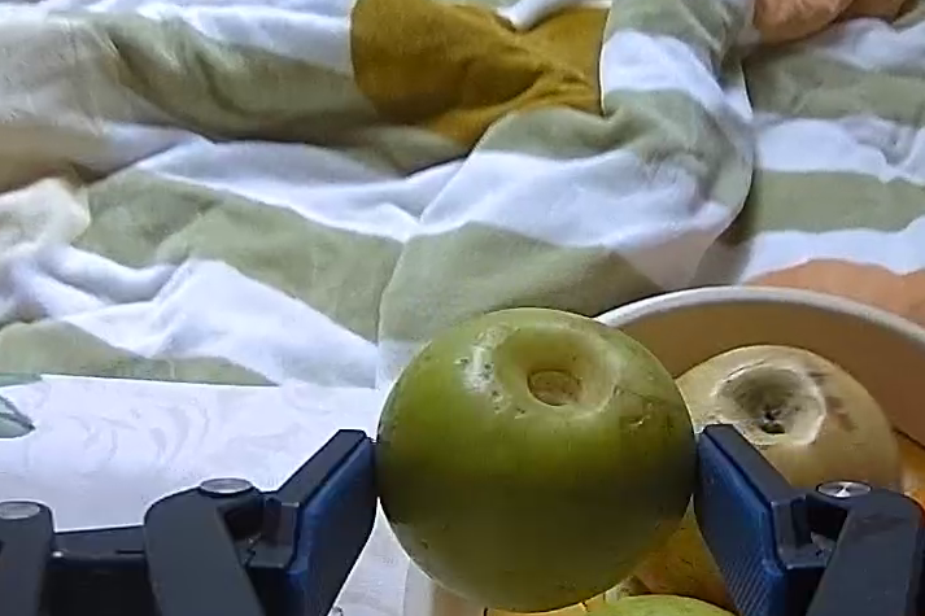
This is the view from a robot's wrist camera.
Q1. Which one, the green apple at (537, 457) or the yellowish apple at (790, 396), is not the rightmost of the two?
A1. the green apple

Q2. If a flash went off at the camera, which object would its light reach first, the green apple at (537, 457) or the yellowish apple at (790, 396)?
A2. the green apple

Q3. Which edge should a side-to-side scan start from, right or left, if the yellowish apple at (790, 396) is meant to come after the green apple at (537, 457)?
A3. left

Q4. From the viewpoint of someone looking back toward the camera, is the floral cloth at (18, 480) on their left or right?
A4. right

Q5. Would it be accurate to say the yellowish apple at (790, 396) is farther from the camera than the green apple at (537, 457)?
A5. yes

